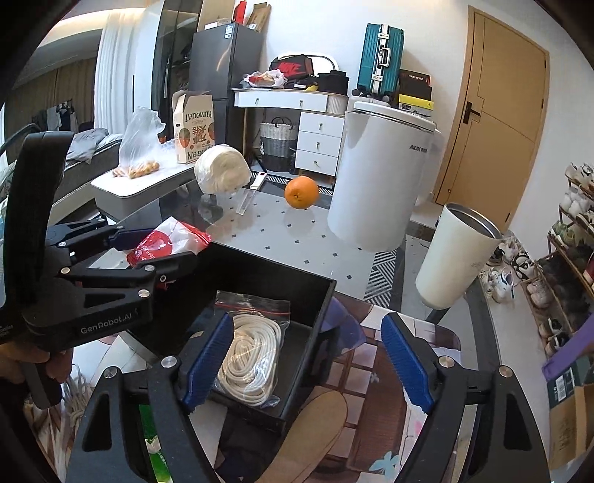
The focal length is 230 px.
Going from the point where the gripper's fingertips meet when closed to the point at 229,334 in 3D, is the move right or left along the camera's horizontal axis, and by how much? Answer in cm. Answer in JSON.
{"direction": "left", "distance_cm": 4.0}

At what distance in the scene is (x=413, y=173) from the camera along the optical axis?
290 millimetres

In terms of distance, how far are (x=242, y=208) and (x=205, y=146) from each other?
2.603 feet

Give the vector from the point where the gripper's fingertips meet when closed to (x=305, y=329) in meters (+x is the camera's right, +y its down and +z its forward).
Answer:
(-0.004, 0.037, 0.097)

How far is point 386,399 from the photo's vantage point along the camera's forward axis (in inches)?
6.88

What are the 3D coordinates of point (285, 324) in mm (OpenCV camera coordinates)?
(-22, 65, 216)

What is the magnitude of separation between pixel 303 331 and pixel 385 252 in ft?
0.703

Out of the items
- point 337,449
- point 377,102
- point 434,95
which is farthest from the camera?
point 434,95

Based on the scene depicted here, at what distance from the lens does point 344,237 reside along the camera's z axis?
1.237ft

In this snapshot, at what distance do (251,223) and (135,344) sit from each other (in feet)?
0.936

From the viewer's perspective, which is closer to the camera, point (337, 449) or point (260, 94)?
point (337, 449)

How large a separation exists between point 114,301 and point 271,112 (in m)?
2.381

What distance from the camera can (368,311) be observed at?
0.260 meters

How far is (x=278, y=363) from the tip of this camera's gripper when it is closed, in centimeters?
9.3

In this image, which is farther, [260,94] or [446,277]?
[260,94]

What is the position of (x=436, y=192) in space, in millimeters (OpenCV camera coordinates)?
(1215, -617, 1859)

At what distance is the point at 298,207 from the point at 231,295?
25.1 cm

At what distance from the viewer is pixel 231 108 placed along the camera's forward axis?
1624 mm

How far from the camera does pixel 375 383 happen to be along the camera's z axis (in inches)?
7.38

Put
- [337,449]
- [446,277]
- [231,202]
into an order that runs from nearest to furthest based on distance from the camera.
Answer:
[337,449]
[446,277]
[231,202]

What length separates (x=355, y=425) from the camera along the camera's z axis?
15.4 centimetres

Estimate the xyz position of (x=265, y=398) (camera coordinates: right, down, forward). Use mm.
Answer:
(-33, 109, 149)

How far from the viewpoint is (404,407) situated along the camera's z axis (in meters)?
0.167

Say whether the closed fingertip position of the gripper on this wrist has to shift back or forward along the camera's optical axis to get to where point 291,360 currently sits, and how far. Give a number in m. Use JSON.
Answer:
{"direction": "forward", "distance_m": 0.069}

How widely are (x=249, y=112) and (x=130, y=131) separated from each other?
55.31 inches

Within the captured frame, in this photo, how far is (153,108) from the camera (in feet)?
6.052
